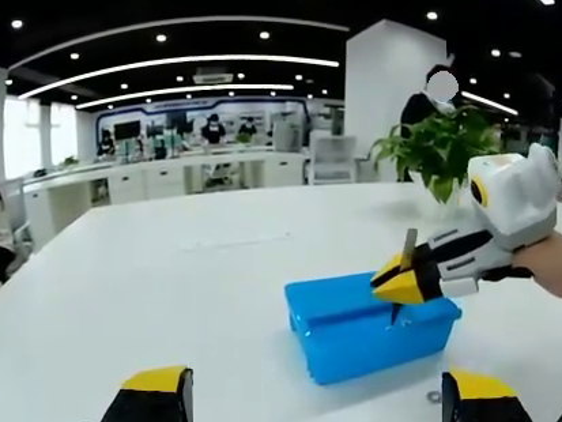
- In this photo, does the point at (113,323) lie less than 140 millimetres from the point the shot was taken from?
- no
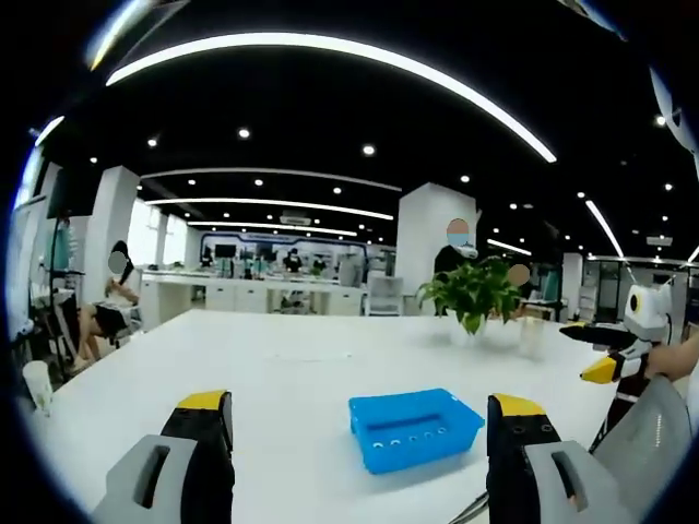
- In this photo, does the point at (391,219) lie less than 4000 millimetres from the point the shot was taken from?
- no
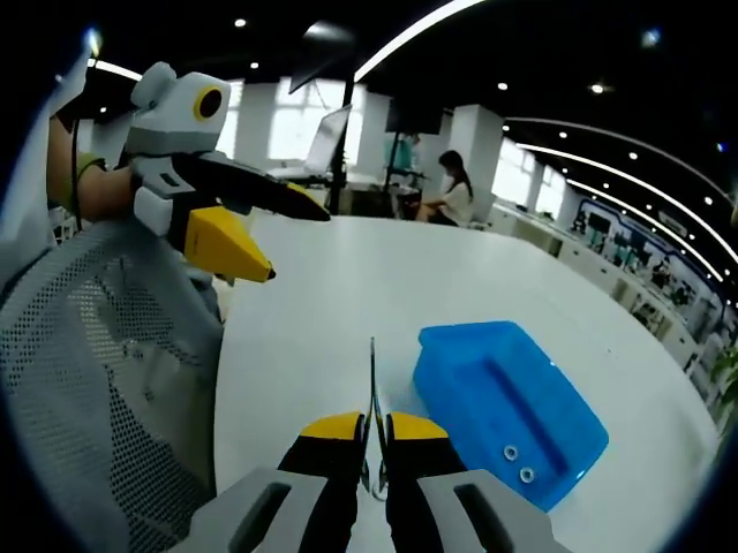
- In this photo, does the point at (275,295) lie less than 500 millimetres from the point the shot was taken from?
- yes
